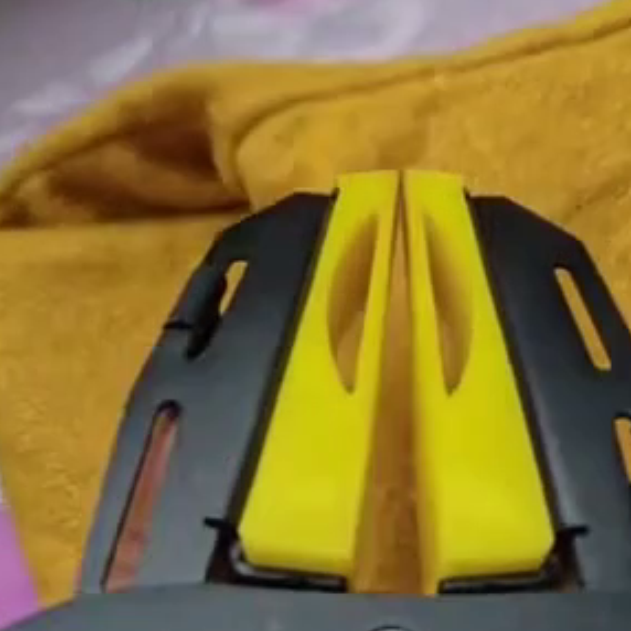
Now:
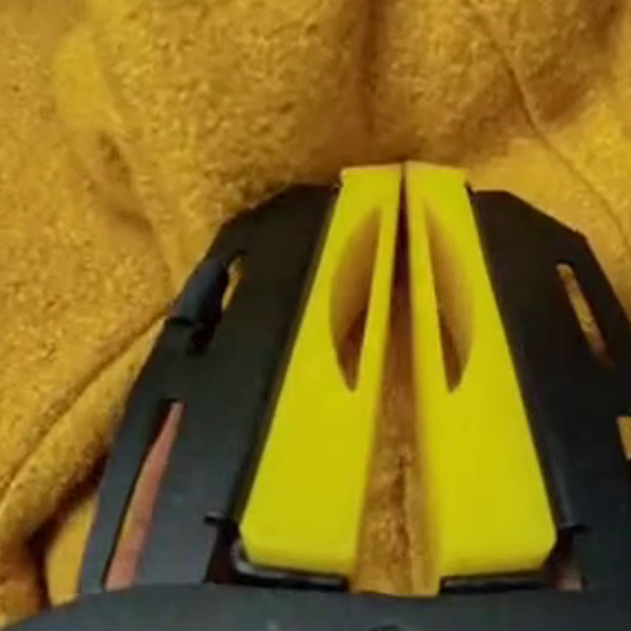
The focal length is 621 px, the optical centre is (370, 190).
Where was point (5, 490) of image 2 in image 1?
out of view
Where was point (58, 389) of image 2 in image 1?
hidden
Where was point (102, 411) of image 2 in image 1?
out of view
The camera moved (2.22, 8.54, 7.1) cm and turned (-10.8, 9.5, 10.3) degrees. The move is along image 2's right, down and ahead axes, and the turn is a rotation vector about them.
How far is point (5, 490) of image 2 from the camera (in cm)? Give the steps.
Match in image 1: out of view, so can't triangulate
Estimated depth ~ 14.7 cm
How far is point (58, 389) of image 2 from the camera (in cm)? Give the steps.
Match in image 1: hidden, so can't triangulate
Estimated depth ~ 15.7 cm
